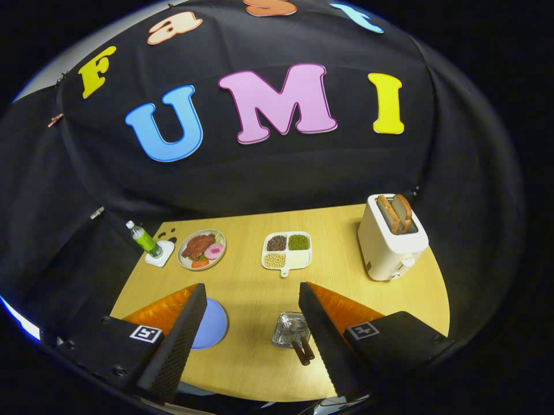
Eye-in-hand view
Operator: To group a napkin with the green-labelled bottle seen at x=140, y=235, which side of the photo, left or right, should it be placed on?
Robot: Left.
Operator: If the green-labelled bottle seen at x=140, y=235 had been mistakenly moved to exactly where the white toaster is, which way would it need to go back in the image, right or left?
Robot: Left.
Operator: Is less or more of the white toaster found on the photo's left half than on its right half?
Robot: Less.
